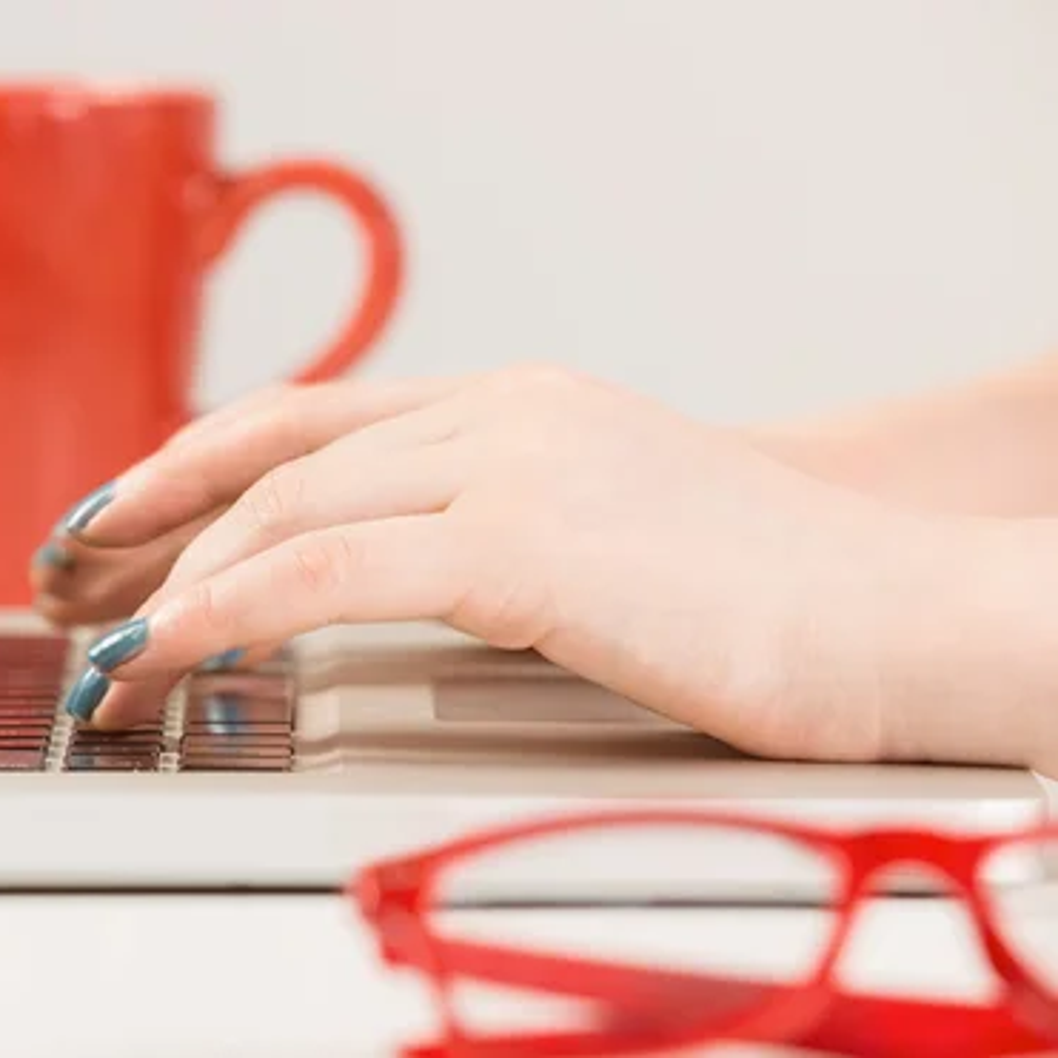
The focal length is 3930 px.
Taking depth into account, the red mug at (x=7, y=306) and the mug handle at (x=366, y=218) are 82 mm apart.
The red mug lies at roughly 756 mm from the camera.
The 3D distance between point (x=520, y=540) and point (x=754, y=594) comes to 37 mm.
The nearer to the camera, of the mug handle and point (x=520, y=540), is point (x=520, y=540).
